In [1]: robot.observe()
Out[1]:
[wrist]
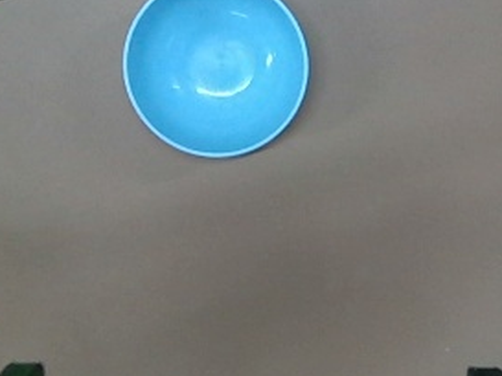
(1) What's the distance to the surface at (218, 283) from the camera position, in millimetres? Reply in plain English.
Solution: The camera's distance to the surface at (218, 283) comes out to 612 mm.
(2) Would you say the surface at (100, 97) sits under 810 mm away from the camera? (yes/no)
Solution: Yes
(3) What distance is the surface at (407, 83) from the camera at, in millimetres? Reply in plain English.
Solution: Looking through the camera, the surface at (407, 83) is about 569 mm away.
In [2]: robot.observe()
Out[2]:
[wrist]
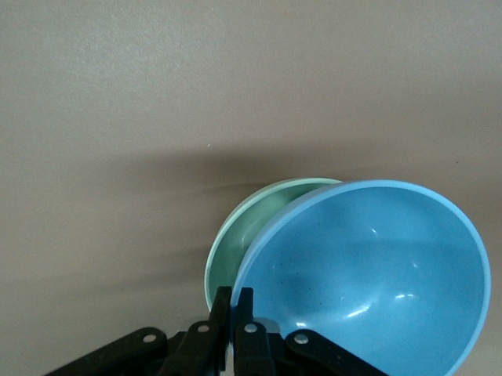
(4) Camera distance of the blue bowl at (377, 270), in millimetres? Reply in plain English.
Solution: From the look of it, the blue bowl at (377, 270) is 175 mm from the camera.
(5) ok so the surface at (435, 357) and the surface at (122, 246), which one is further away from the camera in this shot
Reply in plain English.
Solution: Of the surface at (435, 357) and the surface at (122, 246), the camera is farther from the surface at (122, 246).
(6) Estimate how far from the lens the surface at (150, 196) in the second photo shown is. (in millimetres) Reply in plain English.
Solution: The range from the camera to the surface at (150, 196) in the second photo shown is 224 mm.
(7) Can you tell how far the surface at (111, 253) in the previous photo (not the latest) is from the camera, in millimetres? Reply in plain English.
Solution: The surface at (111, 253) in the previous photo (not the latest) appears at a camera distance of 609 mm.
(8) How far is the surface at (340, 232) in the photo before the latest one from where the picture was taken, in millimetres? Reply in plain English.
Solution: From the lens, the surface at (340, 232) in the photo before the latest one is about 599 mm away.
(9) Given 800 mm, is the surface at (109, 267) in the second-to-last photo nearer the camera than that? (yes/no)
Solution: Yes
